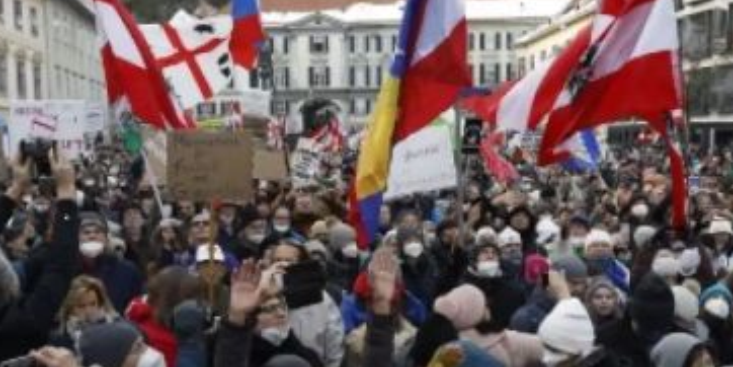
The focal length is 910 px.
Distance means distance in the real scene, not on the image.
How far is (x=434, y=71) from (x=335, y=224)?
3.50m

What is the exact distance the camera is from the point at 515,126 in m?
7.99

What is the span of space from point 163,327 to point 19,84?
41979 millimetres

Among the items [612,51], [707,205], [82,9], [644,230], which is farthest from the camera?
[82,9]

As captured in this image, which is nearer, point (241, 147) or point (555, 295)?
point (555, 295)

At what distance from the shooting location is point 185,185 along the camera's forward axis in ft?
22.1

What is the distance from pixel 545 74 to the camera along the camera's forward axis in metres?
7.94

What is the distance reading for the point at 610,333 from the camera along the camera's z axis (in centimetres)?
441

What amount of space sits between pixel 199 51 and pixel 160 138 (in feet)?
6.42

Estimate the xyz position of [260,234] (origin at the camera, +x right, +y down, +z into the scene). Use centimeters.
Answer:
(-95, 43, 805)

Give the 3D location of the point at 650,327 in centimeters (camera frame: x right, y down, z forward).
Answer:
(127, 63, 430)

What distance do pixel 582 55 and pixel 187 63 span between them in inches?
197

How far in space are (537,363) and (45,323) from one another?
2.12m

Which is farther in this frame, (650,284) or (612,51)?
(612,51)

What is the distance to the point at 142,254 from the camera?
8613mm

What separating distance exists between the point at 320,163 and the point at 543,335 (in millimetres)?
16185

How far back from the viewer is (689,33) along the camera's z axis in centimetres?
4448

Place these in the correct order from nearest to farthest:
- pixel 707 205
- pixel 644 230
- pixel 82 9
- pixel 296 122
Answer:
pixel 644 230 → pixel 707 205 → pixel 296 122 → pixel 82 9

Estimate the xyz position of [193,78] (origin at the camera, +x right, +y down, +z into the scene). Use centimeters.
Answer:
(-206, -126, 1060)

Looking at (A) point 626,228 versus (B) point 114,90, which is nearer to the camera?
(B) point 114,90

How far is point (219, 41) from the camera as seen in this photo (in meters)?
10.7

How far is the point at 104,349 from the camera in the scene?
3337 mm

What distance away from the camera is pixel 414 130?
205 inches
